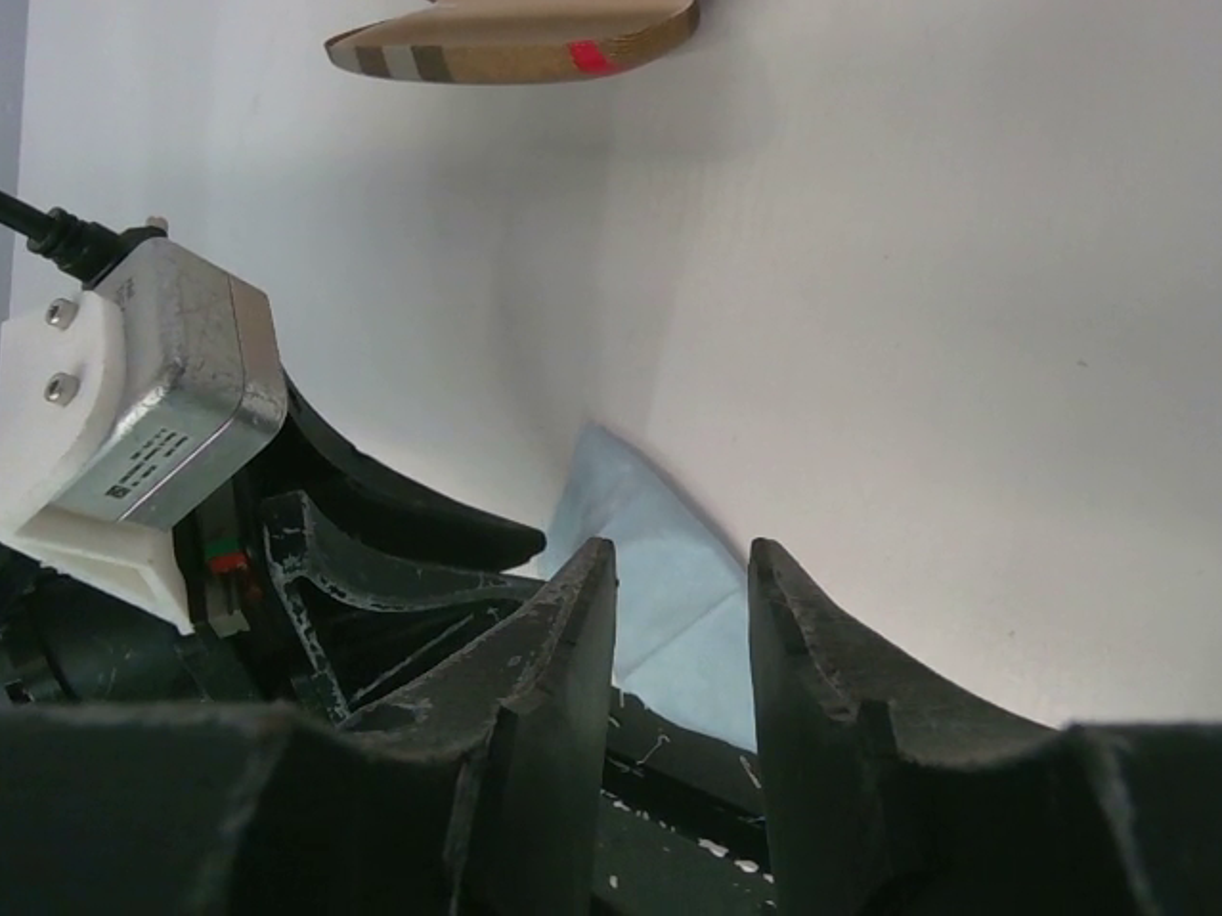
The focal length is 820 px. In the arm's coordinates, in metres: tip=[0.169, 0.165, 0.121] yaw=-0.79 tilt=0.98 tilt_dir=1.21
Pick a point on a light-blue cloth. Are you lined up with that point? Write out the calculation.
Light-blue cloth: pixel (679, 620)
Where the gripper would land if it went straight down: (890, 501)
Error right in the image ≈ -0.075 m
Error up in the image ≈ -0.045 m
Image right, in the arm's axes = (cos(yaw), sin(yaw)) = (cos(-0.79), sin(-0.79)) = (0.704, -0.710)
Image up, in the arm's axes = (-sin(yaw), cos(yaw)) = (0.710, 0.704)
Move = error right × image right + error up × image up = -0.075 × (0.704, -0.710) + (-0.045) × (0.710, 0.704) = (-0.085, 0.022) m
Target = tip + move = (0.169, 0.165) + (-0.085, 0.022) = (0.084, 0.187) m
Length of the move = √((-0.085)² + 0.022²) = 0.088 m
Lined up (within 0.02 m)? 0.088 ≥ 0.02, so no
